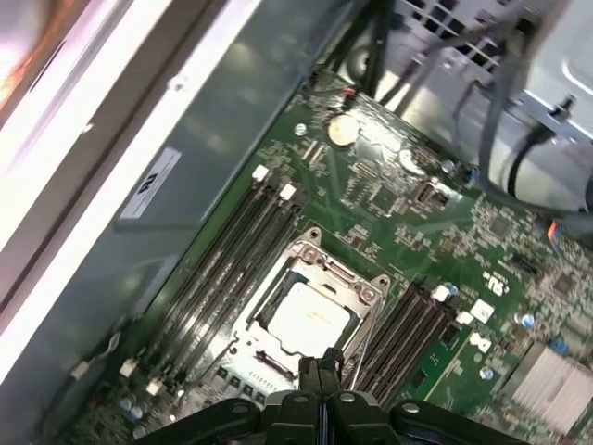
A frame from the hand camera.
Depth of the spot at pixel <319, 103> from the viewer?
24.5 cm

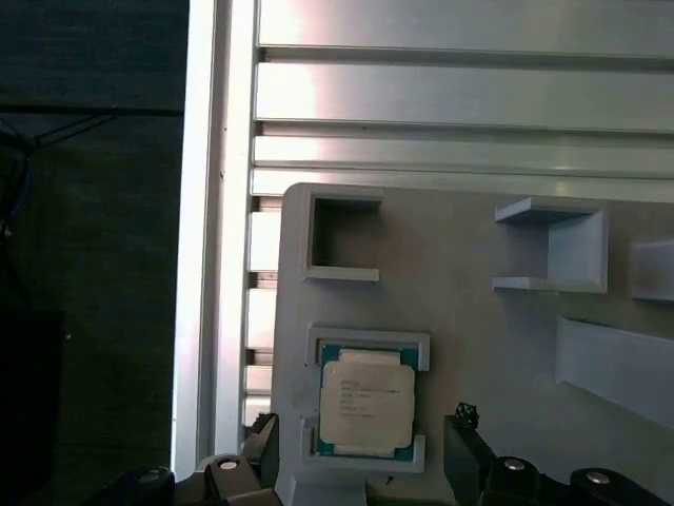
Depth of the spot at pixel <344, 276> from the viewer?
17.2 cm

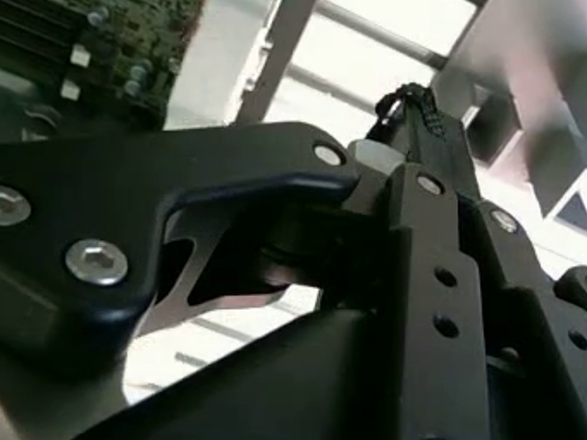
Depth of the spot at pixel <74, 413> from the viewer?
7.6 cm

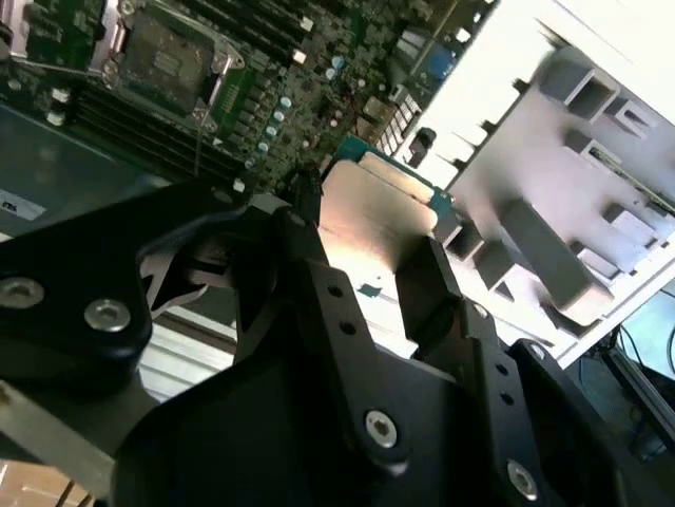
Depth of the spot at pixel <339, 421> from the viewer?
6.3 cm

